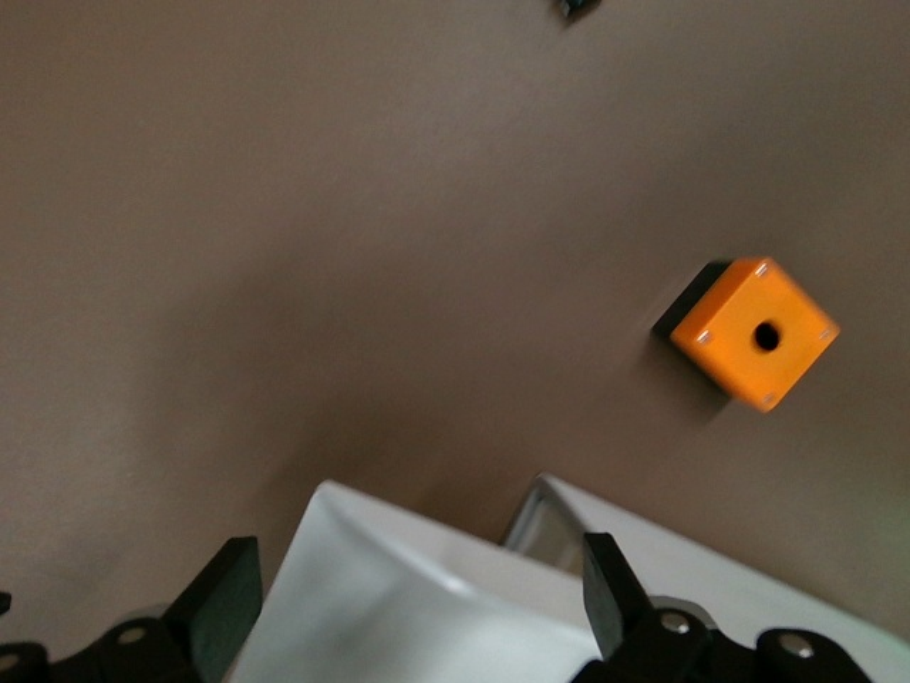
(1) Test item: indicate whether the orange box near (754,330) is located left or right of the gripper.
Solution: right
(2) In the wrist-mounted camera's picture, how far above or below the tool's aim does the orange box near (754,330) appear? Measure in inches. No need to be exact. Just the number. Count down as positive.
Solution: -2
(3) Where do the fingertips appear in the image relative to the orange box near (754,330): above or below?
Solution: below
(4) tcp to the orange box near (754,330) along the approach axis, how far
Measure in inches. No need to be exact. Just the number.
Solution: 8
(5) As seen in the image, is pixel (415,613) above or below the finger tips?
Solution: below
